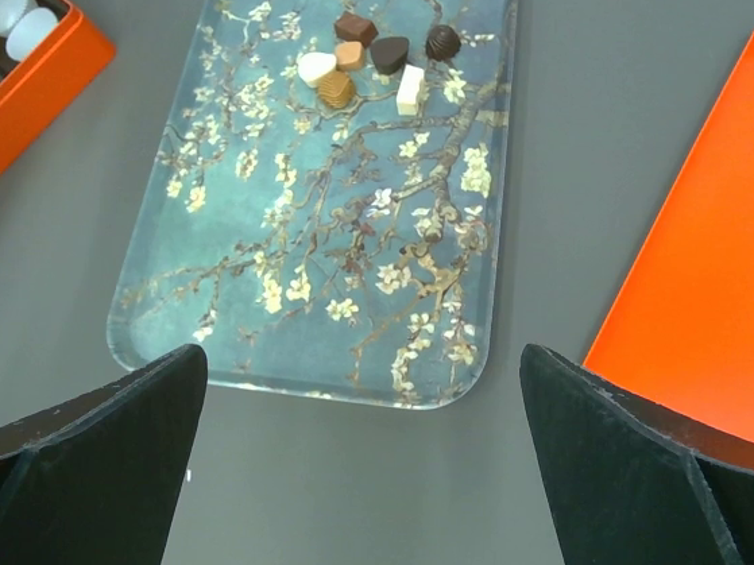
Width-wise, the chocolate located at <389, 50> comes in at 3.1 cm.
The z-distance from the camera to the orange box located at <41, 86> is 53.1 cm.
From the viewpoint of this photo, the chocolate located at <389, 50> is 44.5 cm away.
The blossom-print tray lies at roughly 42.0 cm from the camera.
